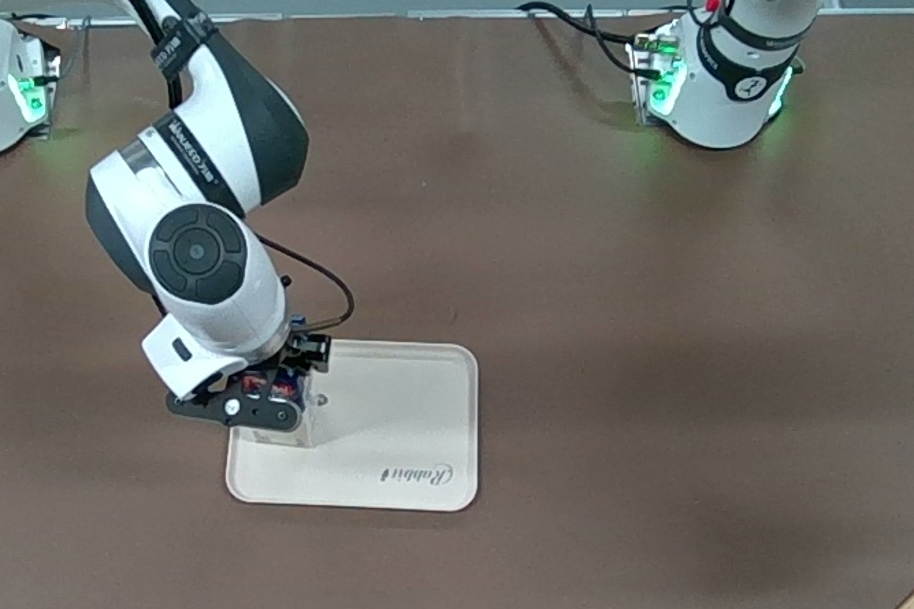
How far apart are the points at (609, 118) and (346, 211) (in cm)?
41.1
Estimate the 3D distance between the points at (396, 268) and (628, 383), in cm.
33.8
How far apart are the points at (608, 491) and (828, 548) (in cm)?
26.1
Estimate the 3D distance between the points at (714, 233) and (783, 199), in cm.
11.5
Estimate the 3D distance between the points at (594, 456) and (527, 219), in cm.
34.8
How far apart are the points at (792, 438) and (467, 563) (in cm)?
43.8
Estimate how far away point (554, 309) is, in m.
1.183
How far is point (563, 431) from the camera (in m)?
1.120
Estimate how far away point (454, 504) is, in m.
1.084
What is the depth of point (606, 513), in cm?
108.2
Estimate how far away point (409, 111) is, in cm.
128.4
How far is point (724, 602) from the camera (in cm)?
104.5
